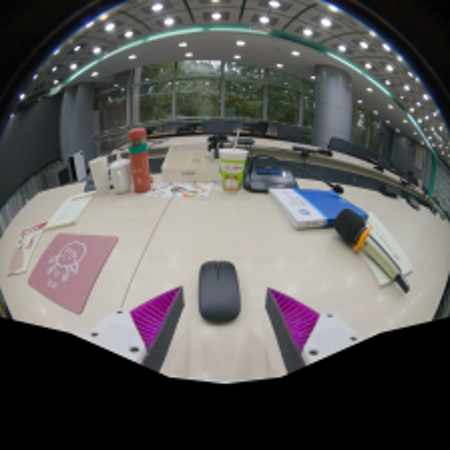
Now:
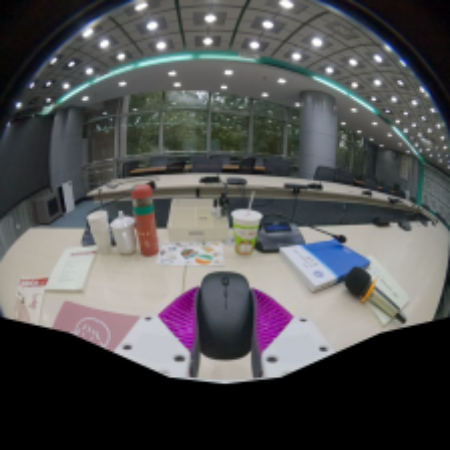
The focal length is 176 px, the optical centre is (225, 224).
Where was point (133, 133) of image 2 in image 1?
[146, 102]
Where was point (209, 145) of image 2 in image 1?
[223, 112]
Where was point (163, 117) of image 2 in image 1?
[177, 86]
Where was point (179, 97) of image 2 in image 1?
[192, 66]
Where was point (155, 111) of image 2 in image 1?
[168, 80]
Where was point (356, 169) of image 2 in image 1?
[372, 149]
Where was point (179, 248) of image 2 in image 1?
[170, 186]
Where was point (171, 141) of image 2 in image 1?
[186, 109]
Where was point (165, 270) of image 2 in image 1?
[152, 202]
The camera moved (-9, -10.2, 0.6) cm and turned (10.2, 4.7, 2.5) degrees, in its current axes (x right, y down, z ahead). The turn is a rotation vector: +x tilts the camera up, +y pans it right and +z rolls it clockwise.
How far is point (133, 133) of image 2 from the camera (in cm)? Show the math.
Match in image 1: (146, 102)
Lens distortion: too large to triangulate
Estimated depth ≈ 410.5 cm
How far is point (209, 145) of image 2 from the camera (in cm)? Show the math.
Match in image 1: (223, 112)
Lens distortion: too large to triangulate
Estimated depth ≈ 484.1 cm
